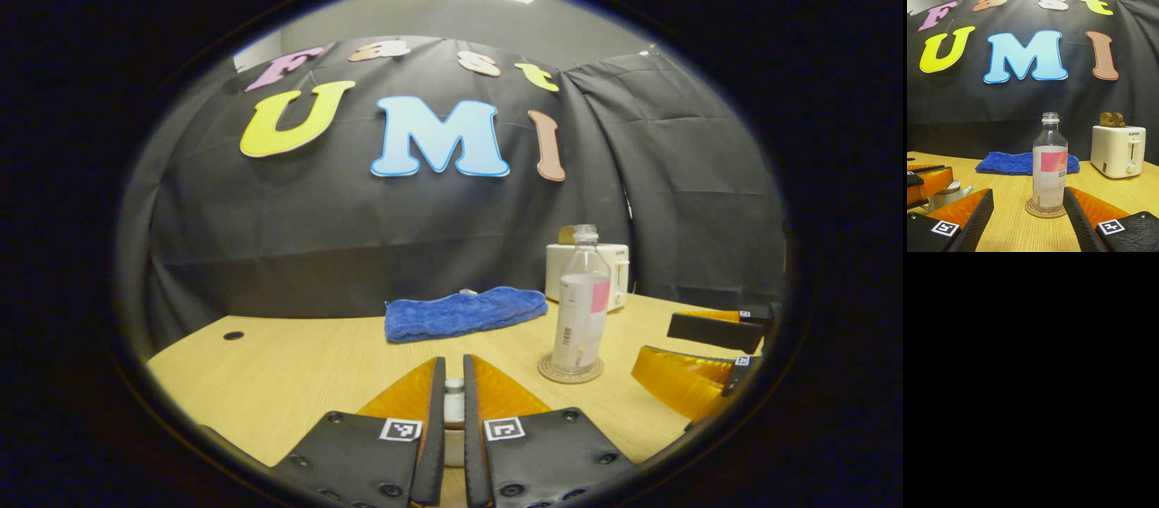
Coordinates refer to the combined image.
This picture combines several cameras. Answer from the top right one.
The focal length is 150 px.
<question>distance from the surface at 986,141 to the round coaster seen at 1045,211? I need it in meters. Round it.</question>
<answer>roughly 0.46 meters</answer>
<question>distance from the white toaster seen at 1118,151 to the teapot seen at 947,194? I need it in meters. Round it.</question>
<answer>roughly 0.41 meters</answer>
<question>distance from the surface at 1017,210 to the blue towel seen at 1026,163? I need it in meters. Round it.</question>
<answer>roughly 0.26 meters</answer>
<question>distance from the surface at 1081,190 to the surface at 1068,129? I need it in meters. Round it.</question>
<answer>roughly 0.32 meters</answer>
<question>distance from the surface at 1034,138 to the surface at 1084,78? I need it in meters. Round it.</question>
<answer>roughly 0.37 meters</answer>
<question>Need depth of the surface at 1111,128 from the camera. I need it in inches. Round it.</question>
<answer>Estimated at 16 inches.</answer>
